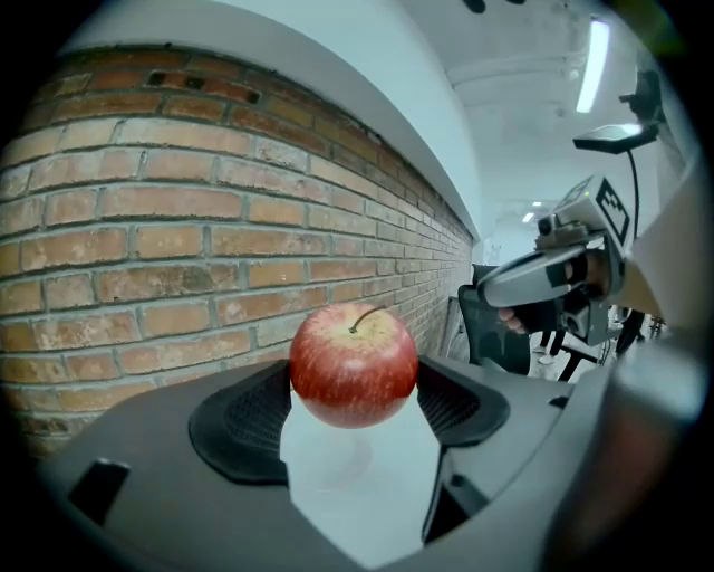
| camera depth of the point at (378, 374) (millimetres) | 67 |
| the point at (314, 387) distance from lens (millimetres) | 66 |
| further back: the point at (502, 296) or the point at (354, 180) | point at (354, 180) |
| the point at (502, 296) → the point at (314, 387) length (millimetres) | 149 |
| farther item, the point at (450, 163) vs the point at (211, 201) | point at (450, 163) |
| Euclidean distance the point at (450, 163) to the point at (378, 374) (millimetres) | 902 |
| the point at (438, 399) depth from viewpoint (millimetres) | 63 |
